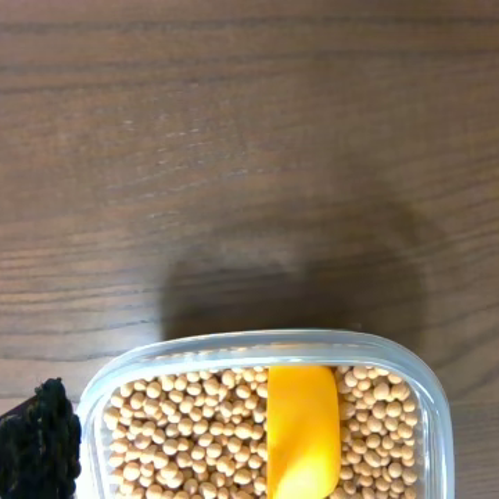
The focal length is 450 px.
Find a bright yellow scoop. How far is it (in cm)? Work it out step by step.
Position in the image: (304, 402)
Edges: (268, 432), (338, 432)
Apparent span = 338 - 268 = 70 px
True span ~ 3.0 cm
Depth = focal length * true span / apparent span = 450 * 3.0 / 70 = 19.3 cm
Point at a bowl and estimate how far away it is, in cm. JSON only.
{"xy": [322, 347], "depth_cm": 18.3}
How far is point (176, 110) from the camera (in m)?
0.24
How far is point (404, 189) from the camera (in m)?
0.24
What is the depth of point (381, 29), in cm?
22.9
